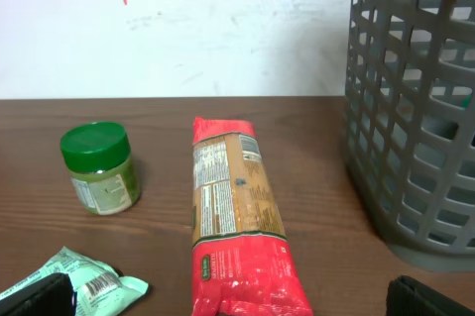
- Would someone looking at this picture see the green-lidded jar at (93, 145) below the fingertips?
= no
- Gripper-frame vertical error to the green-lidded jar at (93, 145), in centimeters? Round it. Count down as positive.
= 4
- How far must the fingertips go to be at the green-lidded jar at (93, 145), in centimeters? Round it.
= 27
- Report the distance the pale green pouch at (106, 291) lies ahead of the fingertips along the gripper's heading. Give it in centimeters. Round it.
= 11
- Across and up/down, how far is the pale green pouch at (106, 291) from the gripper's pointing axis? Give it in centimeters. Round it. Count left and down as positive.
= [9, 11]
